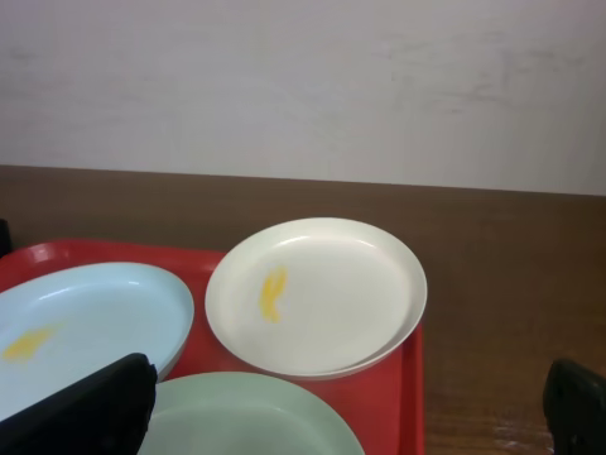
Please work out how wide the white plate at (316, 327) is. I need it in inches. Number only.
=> 7.2
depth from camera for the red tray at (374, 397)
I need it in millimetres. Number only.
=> 283
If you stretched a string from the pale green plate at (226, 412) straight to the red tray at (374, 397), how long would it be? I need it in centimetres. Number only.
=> 9.9
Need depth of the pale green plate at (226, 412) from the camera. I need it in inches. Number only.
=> 10.5
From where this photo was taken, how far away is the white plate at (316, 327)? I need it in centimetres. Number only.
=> 33.7
